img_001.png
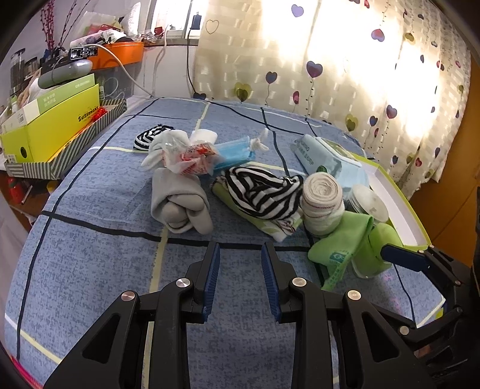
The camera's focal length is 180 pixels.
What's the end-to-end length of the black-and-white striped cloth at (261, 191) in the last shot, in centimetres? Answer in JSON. {"answer_cm": 7.7}
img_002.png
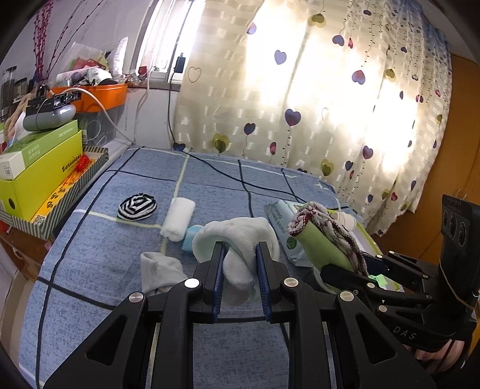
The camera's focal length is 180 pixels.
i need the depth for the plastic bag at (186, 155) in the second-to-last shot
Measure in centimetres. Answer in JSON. {"answer_cm": 18.4}
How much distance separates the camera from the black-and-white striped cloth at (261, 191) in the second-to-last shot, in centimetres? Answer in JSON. {"answer_cm": 17.8}
